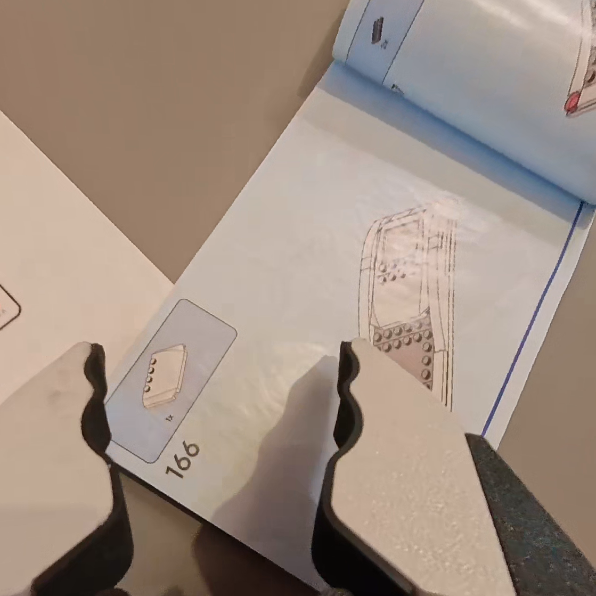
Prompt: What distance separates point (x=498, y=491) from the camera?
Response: Close to 7.8 cm.

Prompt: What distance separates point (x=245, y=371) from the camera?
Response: Close to 14.7 cm.

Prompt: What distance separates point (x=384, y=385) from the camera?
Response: Close to 10.6 cm.

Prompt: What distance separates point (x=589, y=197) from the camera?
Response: Close to 20.2 cm.

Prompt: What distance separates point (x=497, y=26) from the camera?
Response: Close to 17.7 cm.

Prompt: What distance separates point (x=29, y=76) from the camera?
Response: Close to 17.3 cm.

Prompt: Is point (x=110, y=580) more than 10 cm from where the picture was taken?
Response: No

